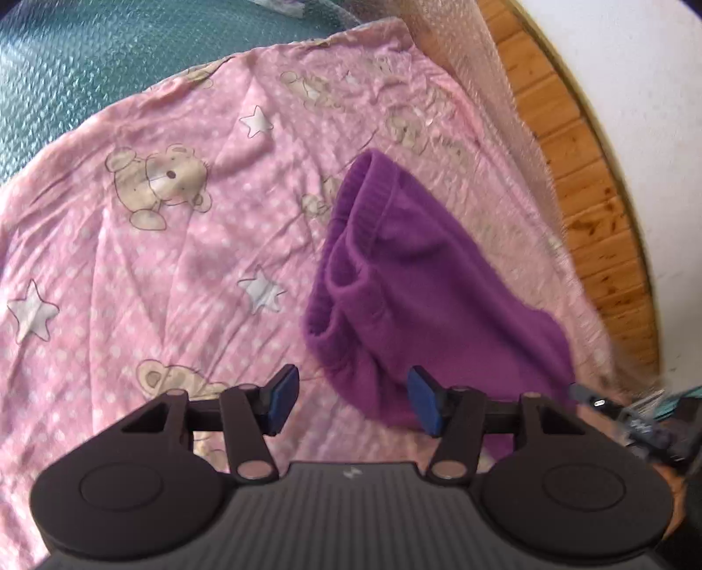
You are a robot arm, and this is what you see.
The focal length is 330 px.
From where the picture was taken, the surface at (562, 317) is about 55.8 centimeters away.
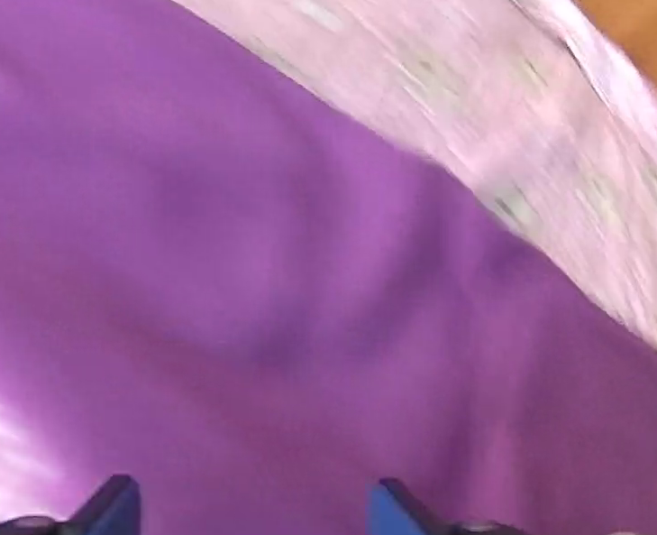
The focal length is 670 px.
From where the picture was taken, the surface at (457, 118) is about 38.4 centimeters away.
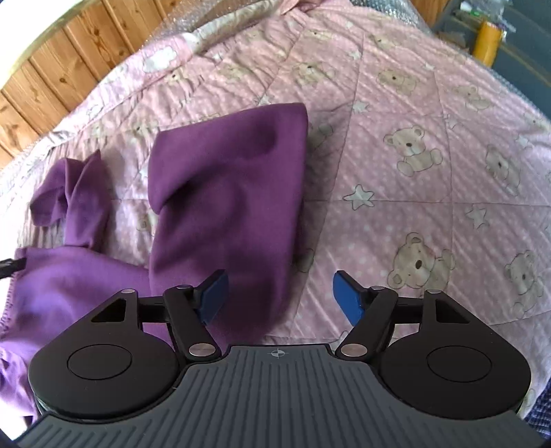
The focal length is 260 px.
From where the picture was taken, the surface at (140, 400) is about 3.8 centimeters away.
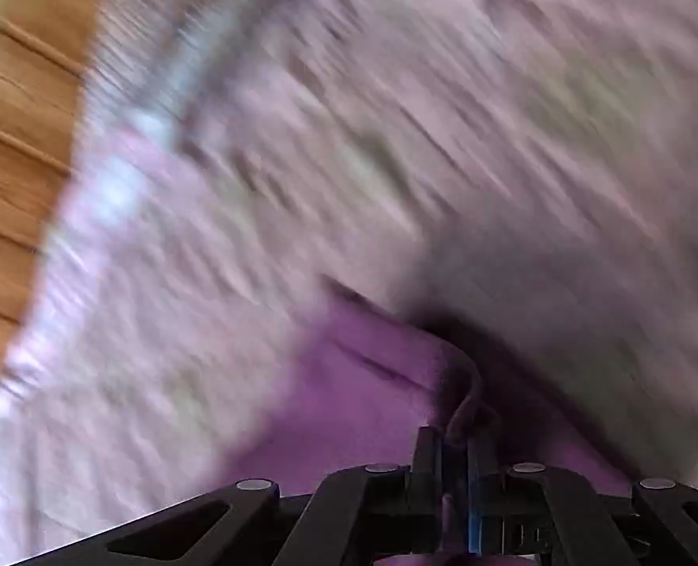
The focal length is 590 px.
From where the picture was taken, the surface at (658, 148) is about 15.7 centimeters away.
